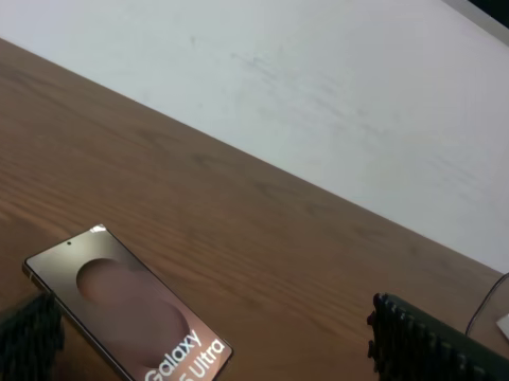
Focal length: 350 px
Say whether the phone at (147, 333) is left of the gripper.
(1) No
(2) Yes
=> 2
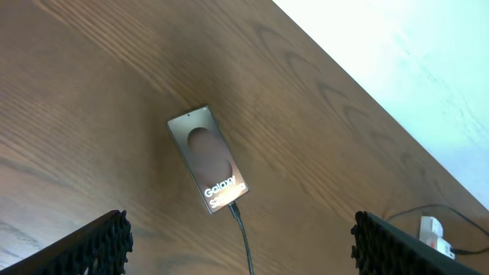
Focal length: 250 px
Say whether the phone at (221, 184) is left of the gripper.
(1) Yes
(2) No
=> 1
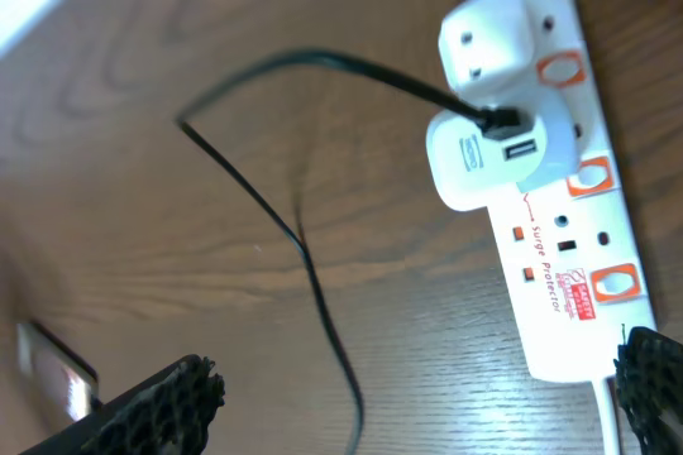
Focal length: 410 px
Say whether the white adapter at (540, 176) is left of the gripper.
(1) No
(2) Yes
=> 1
